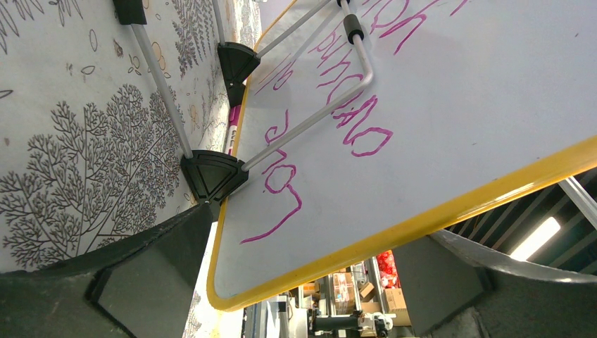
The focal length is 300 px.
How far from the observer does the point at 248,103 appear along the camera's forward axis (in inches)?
11.42

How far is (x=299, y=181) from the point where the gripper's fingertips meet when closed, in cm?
2.4

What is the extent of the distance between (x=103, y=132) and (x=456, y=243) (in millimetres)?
130

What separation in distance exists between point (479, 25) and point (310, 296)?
4.296 m

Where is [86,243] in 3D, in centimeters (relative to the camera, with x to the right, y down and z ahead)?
(-7.4, 2.5, 10.3)

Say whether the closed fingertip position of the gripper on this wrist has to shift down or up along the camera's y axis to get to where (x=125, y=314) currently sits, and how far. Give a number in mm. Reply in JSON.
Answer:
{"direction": "down", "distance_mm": 18}

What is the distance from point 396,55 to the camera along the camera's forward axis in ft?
0.537

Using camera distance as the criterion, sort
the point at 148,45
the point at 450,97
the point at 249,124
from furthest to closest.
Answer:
the point at 249,124, the point at 148,45, the point at 450,97

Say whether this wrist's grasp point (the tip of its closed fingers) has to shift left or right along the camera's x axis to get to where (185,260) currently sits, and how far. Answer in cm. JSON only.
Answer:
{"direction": "left", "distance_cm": 4.2}

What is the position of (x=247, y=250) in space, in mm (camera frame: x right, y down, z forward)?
(-30, 44, 172)

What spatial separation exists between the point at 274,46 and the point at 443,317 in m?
0.269

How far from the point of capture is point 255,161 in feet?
0.658

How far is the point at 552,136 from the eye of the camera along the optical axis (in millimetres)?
90

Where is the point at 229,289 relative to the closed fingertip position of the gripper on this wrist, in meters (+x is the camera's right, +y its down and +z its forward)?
(-0.037, 0.046, 0.017)

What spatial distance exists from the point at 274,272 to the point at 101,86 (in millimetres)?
108

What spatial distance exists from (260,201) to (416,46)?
0.123 meters

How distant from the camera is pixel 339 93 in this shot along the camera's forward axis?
0.184 metres

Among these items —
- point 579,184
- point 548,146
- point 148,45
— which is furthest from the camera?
point 579,184

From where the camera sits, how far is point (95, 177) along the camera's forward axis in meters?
0.109

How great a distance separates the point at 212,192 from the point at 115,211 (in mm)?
91

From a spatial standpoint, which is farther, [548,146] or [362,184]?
[362,184]

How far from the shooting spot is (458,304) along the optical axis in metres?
0.079

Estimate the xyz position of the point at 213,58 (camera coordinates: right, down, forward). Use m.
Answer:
(-0.078, -0.102, 0.272)

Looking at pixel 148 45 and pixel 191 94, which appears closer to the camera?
pixel 148 45

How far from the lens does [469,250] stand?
0.087 metres

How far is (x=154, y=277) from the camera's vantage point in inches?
3.67

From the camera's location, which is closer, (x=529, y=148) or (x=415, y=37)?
(x=529, y=148)
